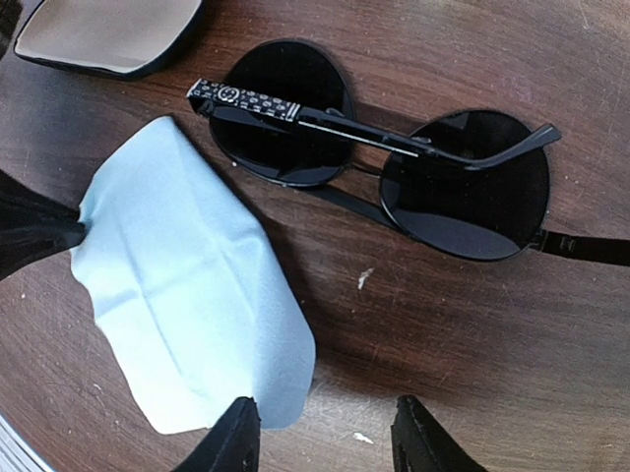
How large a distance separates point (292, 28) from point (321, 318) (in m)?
0.120

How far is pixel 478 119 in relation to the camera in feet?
0.349

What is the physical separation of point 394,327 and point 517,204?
0.063 meters

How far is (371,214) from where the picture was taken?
11.8 centimetres

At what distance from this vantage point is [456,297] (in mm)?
114

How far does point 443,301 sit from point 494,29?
0.114m

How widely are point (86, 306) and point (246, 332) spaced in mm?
98

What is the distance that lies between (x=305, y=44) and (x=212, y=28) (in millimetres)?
53

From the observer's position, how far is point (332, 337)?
0.402 feet

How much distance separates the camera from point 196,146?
13.2 cm

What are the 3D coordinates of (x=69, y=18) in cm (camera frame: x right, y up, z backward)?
(-17.5, 15.0, -15.2)

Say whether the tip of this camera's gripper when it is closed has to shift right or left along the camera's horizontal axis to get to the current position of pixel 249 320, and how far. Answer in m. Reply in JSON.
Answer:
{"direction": "left", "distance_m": 0.029}

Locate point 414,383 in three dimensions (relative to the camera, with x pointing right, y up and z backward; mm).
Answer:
(37, -58, -117)

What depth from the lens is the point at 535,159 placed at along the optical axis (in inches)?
3.87

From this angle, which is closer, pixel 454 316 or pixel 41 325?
pixel 454 316

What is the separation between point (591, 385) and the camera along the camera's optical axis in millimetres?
102

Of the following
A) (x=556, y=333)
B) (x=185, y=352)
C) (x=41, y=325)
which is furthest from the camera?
(x=41, y=325)

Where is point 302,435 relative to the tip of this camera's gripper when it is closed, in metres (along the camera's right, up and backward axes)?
(-0.009, -0.032, -0.033)

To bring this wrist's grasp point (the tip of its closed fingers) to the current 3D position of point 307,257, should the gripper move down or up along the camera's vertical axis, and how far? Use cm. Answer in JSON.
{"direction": "up", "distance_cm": 4.6}

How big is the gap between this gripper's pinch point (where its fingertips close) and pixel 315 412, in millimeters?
38

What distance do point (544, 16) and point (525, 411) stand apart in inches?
6.81

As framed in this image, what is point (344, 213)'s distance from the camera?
121 millimetres

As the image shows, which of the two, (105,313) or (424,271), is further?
(105,313)

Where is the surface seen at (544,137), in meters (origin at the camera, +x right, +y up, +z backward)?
(0.079, 0.034, -0.095)

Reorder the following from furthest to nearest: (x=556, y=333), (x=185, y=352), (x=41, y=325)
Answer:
(x=41, y=325), (x=185, y=352), (x=556, y=333)

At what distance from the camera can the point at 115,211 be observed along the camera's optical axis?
139mm

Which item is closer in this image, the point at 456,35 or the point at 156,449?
the point at 456,35
